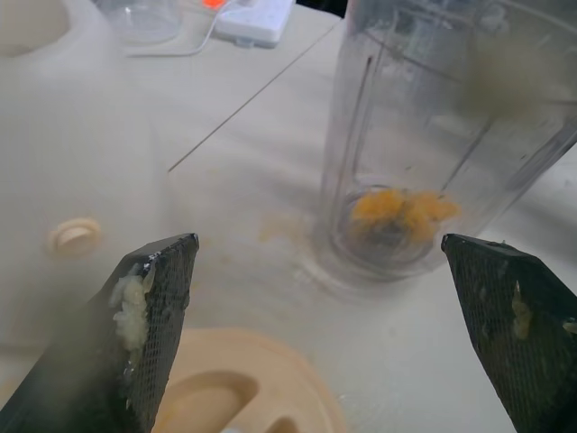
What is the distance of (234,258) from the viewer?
0.819ft

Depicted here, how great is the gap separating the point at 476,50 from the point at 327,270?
17.1cm

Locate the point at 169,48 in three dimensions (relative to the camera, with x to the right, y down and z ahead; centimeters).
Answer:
(-14.5, -20.8, 43.2)

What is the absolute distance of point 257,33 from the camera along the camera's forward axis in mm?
454

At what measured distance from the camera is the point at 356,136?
0.556 feet

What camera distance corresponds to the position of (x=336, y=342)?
21.7cm

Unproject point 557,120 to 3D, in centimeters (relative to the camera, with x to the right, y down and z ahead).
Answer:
(9.5, -3.4, 12.3)

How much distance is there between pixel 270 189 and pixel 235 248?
67mm

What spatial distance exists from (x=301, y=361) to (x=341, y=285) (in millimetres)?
73

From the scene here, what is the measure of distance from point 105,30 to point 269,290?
0.17 meters

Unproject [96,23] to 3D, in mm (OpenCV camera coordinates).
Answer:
(-79, -81, 145)

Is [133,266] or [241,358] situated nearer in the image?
[133,266]

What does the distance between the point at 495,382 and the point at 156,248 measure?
78 mm

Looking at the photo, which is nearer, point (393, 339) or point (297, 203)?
point (393, 339)

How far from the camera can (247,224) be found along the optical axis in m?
0.27

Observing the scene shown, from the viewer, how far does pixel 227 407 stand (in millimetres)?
169

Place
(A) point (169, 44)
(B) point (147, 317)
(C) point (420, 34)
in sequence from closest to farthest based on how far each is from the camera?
(B) point (147, 317), (C) point (420, 34), (A) point (169, 44)

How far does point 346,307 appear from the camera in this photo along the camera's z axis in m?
0.23

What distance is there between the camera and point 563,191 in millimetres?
350

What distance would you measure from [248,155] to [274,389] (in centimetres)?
20.8

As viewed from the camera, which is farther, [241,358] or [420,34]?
[241,358]

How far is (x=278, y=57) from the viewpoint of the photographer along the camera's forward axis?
456 mm

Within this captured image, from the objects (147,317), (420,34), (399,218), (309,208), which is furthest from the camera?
(309,208)
